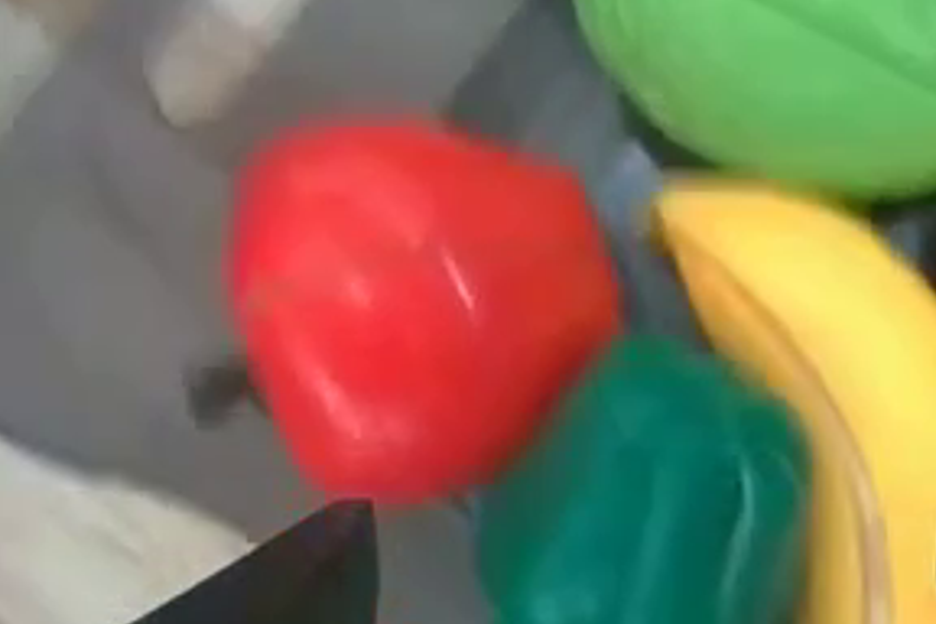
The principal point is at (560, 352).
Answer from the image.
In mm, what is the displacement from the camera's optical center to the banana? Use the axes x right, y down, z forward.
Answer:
[44, 20, 147]
